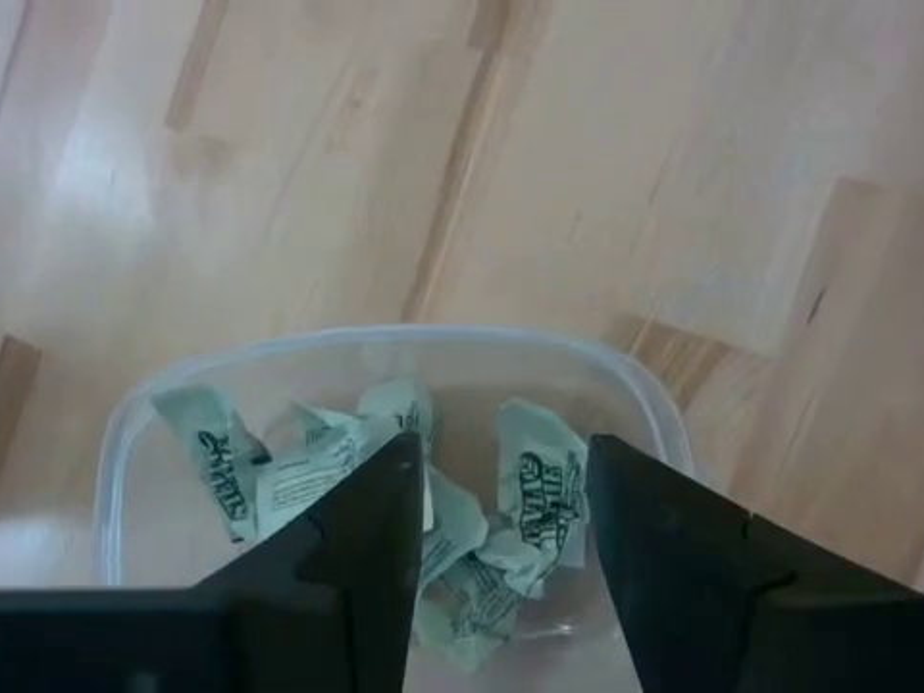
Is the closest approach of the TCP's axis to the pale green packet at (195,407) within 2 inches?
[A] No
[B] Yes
[A]
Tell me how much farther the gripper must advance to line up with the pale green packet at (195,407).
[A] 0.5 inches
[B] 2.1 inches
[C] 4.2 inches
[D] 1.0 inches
[B]
